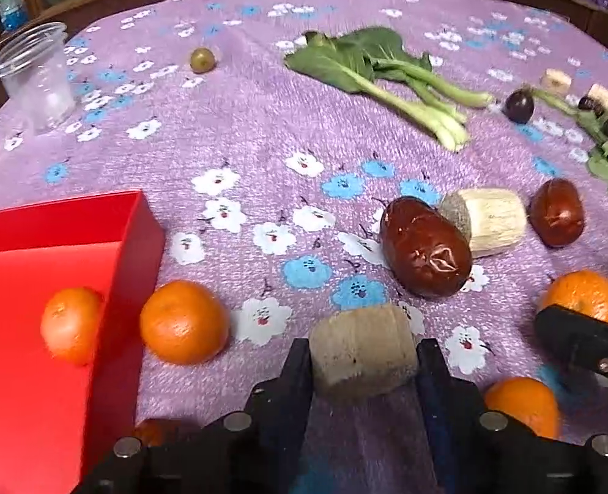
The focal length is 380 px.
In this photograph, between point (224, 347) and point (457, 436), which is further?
point (224, 347)

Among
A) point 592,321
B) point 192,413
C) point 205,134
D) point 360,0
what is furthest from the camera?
point 360,0

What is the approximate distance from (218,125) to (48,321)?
16.8 centimetres

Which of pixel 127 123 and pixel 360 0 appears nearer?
pixel 127 123

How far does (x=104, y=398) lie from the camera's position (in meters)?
0.109

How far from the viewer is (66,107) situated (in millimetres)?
279

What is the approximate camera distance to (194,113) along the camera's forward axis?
0.842ft

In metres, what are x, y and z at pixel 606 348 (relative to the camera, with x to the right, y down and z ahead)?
(0.093, 0.032, 0.086)

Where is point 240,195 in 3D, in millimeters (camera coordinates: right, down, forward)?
(-35, -27, 199)

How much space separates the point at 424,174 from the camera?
20.2 centimetres

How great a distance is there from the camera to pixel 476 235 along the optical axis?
143mm

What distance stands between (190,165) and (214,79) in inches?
4.58

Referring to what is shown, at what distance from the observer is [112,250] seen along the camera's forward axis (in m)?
0.178

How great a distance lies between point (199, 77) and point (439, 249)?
0.854 ft

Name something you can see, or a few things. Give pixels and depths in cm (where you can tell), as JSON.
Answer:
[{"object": "red tray", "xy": [0, 390]}, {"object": "clear plastic cup", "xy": [37, 75]}, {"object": "beige banana chunk", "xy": [364, 359], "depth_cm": 10.1}]

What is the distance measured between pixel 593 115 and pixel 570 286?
231 millimetres

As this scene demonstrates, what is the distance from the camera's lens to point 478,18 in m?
0.411

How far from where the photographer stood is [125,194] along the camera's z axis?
0.513ft
